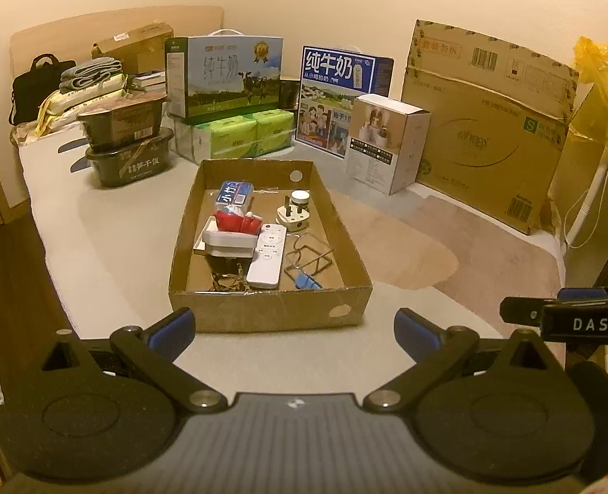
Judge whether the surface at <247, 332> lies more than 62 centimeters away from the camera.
no

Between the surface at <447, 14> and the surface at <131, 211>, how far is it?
Approximately 128.6 centimeters.

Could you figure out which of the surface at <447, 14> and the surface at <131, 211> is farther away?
I'd go with the surface at <447, 14>.

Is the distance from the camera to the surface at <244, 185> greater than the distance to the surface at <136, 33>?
no

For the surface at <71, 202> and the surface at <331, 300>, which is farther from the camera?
I think the surface at <71, 202>.

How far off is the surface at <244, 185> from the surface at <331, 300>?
About 29.8 centimeters.

